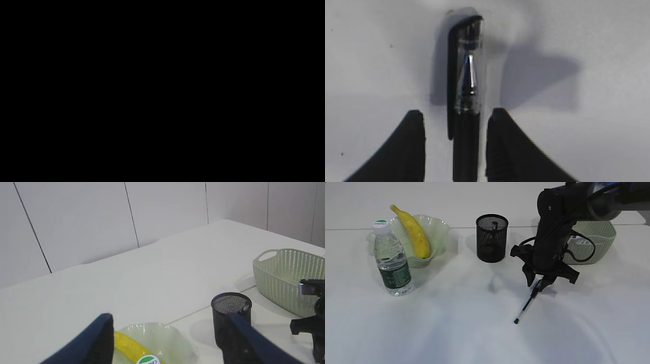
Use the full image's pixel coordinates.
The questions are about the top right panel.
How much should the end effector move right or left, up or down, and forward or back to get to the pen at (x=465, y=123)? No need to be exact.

Roughly 5 mm to the right, 7 mm down and 7 mm forward.

